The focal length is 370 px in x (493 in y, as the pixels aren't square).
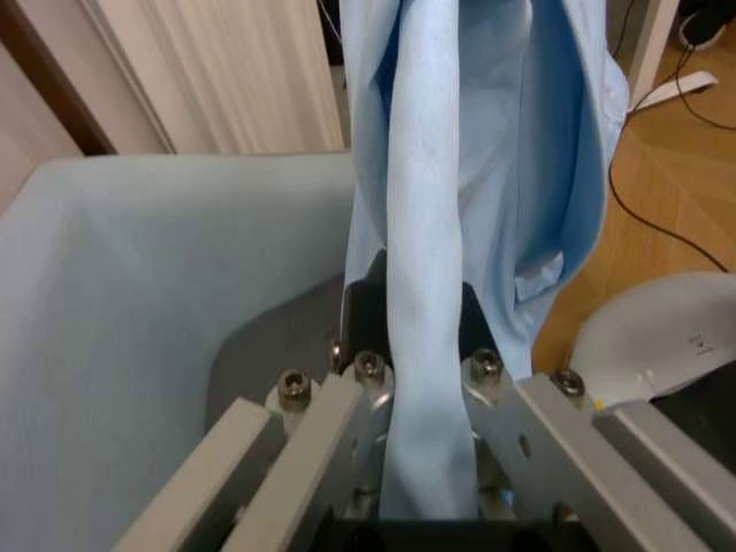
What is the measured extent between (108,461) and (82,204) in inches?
11.52

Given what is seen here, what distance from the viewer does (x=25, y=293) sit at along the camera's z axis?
18.97 inches

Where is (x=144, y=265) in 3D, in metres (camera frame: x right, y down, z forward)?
(-0.379, -0.016, 0.635)

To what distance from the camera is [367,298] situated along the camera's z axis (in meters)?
0.119

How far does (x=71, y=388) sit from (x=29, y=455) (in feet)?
0.257

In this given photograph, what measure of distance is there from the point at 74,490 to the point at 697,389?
1.023m

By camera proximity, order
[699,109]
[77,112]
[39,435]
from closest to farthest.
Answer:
[39,435]
[77,112]
[699,109]

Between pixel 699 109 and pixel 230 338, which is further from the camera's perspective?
pixel 699 109

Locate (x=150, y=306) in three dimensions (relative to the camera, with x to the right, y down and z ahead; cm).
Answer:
(-37.8, 3.8, 65.0)

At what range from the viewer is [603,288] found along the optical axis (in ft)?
3.576

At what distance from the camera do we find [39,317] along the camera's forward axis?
0.483 meters

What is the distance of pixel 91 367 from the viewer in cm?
52.8

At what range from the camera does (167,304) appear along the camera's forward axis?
2.219 feet

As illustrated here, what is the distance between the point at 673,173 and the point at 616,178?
0.542 ft

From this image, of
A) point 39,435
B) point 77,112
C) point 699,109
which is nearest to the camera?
point 39,435

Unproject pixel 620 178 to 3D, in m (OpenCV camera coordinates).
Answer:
(0.860, -0.250, 1.254)

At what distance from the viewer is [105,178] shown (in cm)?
58.7

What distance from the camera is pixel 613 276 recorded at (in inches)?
43.36

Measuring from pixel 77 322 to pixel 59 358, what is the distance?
47 mm

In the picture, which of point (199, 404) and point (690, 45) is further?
point (690, 45)

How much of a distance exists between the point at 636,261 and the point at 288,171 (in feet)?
3.448

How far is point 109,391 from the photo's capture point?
0.548 metres
